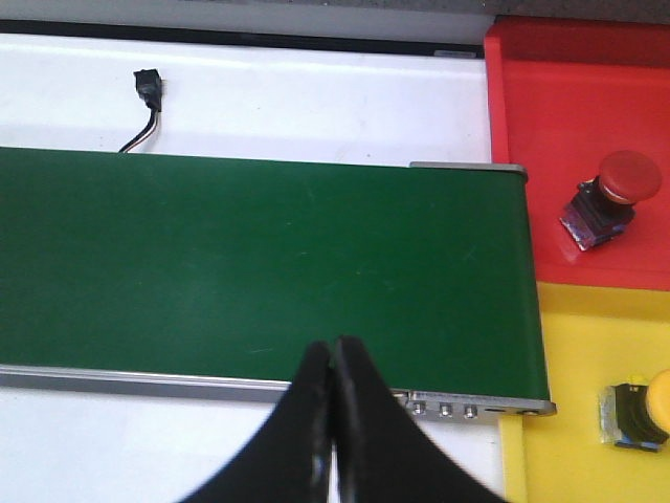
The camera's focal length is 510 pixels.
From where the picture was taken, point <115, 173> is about 13.9 inches away.
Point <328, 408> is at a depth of 3.4 inches.
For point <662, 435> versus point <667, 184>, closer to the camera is point <662, 435>.
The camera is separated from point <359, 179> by 13.7 inches.
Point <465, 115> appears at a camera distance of 18.1 inches.
